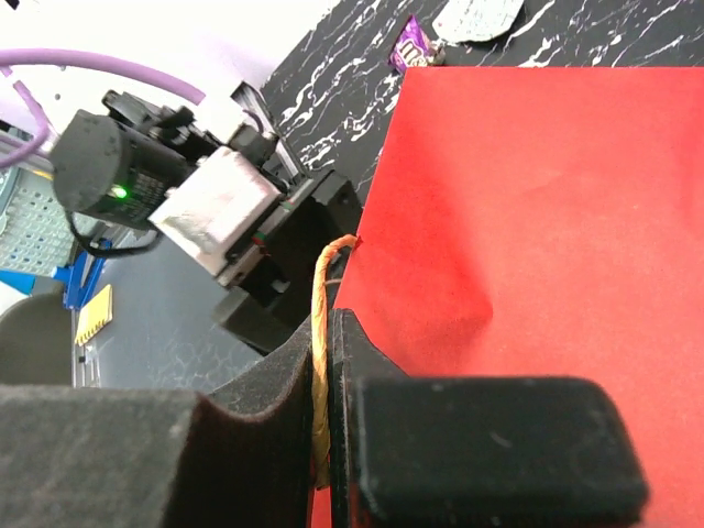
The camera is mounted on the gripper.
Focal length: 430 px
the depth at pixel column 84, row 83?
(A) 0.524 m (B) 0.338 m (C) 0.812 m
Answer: B
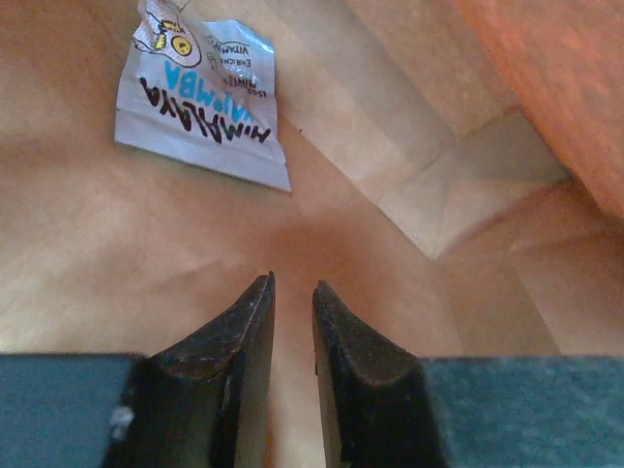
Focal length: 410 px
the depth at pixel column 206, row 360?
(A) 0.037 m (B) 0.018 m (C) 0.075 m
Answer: C
